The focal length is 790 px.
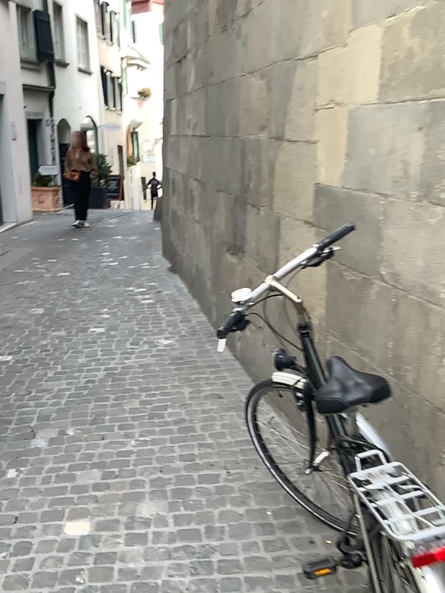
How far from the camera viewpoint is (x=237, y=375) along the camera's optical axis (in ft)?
14.9

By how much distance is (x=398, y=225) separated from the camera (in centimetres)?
263

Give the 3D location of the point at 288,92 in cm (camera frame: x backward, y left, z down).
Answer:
(-377, -31, -96)

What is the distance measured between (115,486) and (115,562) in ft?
1.96

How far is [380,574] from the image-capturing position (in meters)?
1.77

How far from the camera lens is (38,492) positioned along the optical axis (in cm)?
324

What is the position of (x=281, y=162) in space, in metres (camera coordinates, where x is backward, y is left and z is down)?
(-3.89, -0.28, -0.65)

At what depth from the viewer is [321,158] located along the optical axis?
328cm

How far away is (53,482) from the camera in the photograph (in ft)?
10.9

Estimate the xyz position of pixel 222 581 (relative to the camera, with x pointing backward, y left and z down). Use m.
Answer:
(-2.56, 0.00, 0.94)

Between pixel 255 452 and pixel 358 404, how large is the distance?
70.7 inches

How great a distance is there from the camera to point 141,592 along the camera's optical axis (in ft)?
8.24

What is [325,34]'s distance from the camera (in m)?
3.26

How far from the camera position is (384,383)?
1.82 meters
